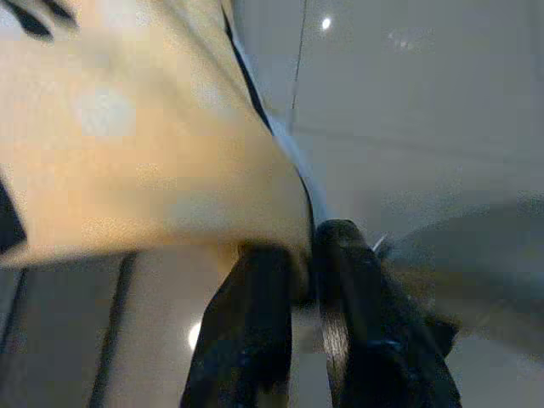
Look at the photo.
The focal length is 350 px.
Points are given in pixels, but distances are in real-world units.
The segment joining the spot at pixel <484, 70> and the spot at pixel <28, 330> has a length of 41in.
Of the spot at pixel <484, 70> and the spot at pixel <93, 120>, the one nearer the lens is the spot at pixel <93, 120>.
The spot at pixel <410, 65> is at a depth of 34in.
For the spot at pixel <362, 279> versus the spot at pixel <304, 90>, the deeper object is the spot at pixel <304, 90>.
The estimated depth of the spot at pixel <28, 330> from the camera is 13in.
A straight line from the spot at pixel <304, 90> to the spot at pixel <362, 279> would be 29in long.
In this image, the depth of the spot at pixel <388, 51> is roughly 33in.
